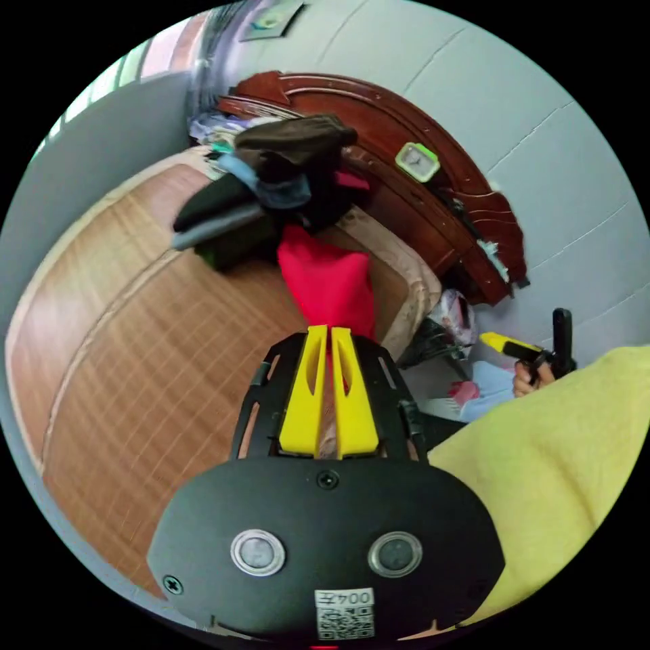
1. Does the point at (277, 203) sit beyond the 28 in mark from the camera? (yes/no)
no
